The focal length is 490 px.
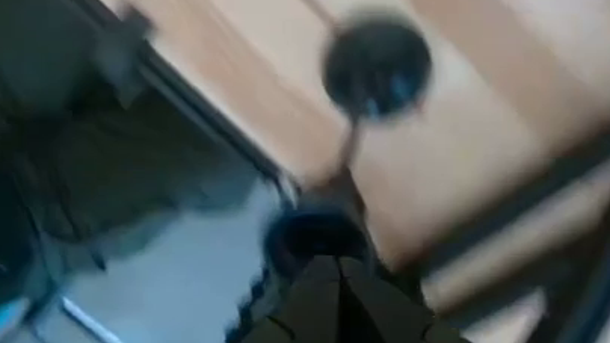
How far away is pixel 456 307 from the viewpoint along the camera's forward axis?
35.8 centimetres

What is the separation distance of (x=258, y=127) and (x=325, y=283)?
0.875 ft

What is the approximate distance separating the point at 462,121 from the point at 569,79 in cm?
6.3

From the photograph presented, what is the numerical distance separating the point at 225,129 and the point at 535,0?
209 millimetres

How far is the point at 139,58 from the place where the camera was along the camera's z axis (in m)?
0.343

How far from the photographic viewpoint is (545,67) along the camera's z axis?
290 millimetres

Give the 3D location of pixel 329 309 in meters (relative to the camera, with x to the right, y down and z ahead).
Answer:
(0.004, 0.022, 0.077)

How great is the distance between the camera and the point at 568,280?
0.797ft

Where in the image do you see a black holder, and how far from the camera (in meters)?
(369, 71), 0.308 meters

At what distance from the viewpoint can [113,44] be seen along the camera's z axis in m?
0.341

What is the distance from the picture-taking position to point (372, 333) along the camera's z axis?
0.073 meters

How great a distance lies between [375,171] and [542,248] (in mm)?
121

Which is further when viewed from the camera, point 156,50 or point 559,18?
point 156,50

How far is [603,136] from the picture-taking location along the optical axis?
0.298 metres

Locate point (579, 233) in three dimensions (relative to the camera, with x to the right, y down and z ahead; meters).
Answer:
(0.172, 0.039, 0.309)

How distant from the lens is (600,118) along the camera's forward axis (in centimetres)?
29.6

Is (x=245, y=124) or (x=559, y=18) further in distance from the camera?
(x=245, y=124)

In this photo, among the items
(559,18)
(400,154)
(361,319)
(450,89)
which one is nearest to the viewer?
(361,319)
